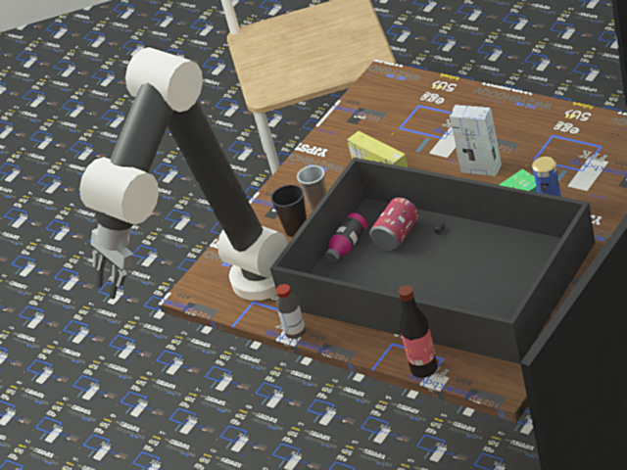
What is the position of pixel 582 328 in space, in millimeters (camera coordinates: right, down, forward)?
(560, 195, 4240)

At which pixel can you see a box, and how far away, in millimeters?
(475, 140), 4751 millimeters

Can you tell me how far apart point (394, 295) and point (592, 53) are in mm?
2224

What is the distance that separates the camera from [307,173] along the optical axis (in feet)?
15.80

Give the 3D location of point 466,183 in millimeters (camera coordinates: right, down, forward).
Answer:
(348, -117, 4624)

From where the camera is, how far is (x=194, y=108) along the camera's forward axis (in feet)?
13.99

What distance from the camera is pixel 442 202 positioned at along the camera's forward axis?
470.8 centimetres

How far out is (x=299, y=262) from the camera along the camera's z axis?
15.170 ft

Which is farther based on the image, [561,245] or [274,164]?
[274,164]

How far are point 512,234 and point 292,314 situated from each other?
552mm

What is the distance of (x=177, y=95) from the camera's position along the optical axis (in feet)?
13.72

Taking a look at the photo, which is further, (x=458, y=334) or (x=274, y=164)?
(x=274, y=164)

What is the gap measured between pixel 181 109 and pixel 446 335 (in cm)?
75.4

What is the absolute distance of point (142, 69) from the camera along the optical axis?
165.02 inches

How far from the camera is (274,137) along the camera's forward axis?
20.957ft

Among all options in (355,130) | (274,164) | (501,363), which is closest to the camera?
(501,363)

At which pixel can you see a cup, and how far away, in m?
(290, 208), 4.714 m

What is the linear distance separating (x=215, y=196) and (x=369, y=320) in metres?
0.44

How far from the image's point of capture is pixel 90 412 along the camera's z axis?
561.9cm
